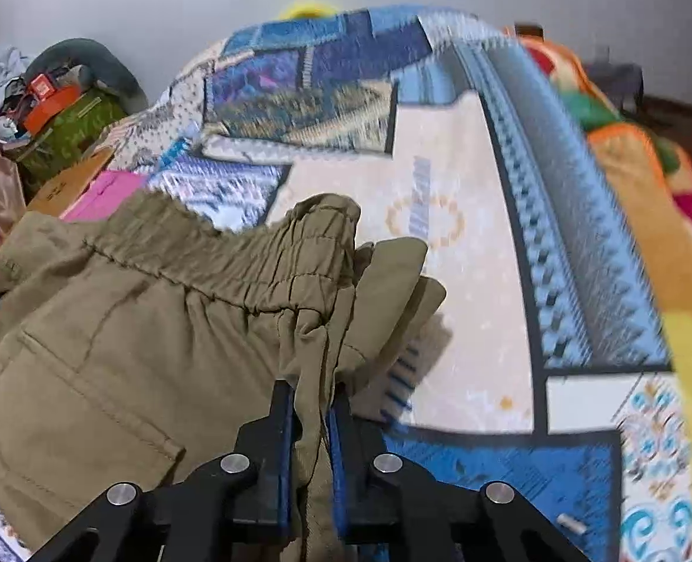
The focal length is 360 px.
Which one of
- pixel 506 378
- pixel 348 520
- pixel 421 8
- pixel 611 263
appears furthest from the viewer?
pixel 421 8

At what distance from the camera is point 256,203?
25.0 cm

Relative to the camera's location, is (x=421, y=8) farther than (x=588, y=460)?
Yes

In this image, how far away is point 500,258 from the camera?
0.21 m

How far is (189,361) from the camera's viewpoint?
14.6 cm

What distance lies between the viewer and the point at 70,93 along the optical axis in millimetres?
1101

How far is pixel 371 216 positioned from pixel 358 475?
20.0 cm

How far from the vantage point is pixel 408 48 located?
43.3 cm

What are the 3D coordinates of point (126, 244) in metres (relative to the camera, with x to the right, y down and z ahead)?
(-0.126, -0.023, 0.183)

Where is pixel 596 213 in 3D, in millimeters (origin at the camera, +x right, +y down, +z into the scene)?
(171, -48, 201)

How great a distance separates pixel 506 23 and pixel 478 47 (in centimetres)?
117.8

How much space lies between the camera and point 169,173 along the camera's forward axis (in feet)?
0.90

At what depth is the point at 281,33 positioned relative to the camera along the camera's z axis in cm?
60.9

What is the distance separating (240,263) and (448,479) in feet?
0.45

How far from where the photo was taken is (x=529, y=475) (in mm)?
120

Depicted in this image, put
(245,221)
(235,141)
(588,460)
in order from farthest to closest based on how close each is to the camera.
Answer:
(235,141) > (245,221) > (588,460)

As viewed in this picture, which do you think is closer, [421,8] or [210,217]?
[210,217]

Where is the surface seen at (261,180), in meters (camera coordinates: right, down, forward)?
(-0.063, -0.077, 0.266)

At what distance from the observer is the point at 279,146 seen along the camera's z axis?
30.1 cm

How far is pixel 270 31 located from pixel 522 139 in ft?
2.02

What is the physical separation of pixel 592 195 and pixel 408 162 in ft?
0.49

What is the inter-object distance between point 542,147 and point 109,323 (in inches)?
12.66

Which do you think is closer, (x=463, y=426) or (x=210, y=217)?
(x=463, y=426)
